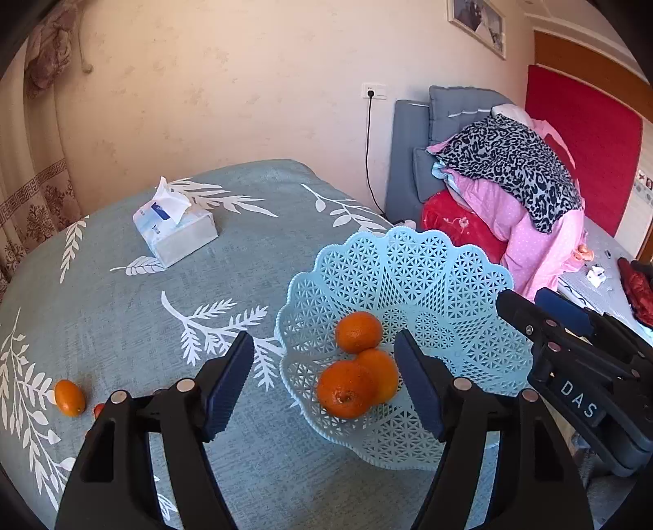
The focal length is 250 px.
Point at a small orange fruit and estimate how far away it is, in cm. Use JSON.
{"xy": [359, 332], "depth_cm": 18.7}
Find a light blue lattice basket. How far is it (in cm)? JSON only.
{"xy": [423, 284], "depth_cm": 24.6}
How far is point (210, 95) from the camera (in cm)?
76.5
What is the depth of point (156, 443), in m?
0.133
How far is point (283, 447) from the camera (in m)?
0.149
